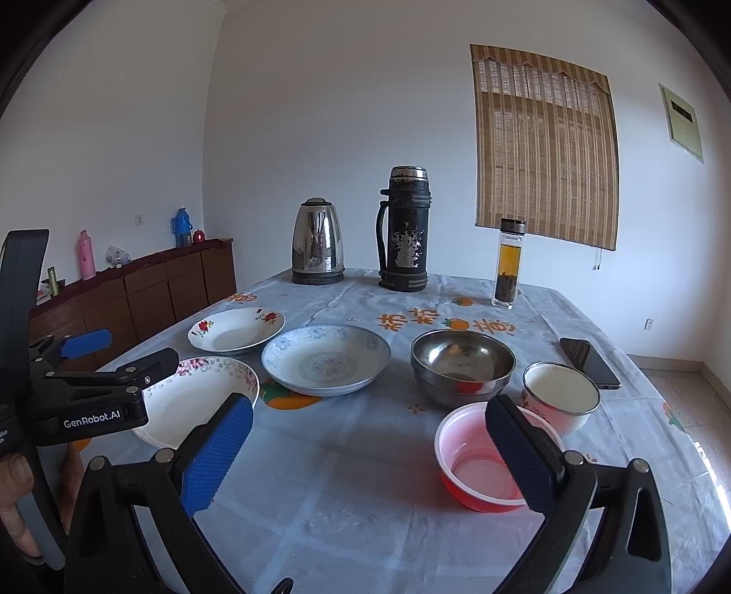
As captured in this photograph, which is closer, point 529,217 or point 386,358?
point 386,358

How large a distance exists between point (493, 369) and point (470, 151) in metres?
1.829

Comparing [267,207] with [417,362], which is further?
[267,207]

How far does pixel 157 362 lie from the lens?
0.138 meters

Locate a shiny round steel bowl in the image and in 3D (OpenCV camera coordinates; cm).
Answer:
(463, 366), at (11.9, 6.5, 33.6)

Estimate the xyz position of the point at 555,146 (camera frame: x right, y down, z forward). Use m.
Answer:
(1.335, -1.201, 1.402)

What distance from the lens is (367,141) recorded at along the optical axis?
5.805 feet

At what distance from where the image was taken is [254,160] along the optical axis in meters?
2.066

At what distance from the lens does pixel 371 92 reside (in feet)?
5.259

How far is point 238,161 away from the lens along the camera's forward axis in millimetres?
2113

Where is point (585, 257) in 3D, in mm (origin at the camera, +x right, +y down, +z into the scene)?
(1594, -421, 1584)

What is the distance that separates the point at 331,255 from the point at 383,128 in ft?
4.891

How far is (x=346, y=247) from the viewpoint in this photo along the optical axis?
6.958 feet

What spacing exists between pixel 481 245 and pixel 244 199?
80.52 inches

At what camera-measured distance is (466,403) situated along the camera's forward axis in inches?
10.95

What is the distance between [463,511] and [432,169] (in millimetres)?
1969

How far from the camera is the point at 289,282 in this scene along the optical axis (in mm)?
816

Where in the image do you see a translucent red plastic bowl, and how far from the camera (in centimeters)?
(480, 462), 22.6 centimeters

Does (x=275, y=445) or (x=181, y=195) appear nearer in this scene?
(x=275, y=445)
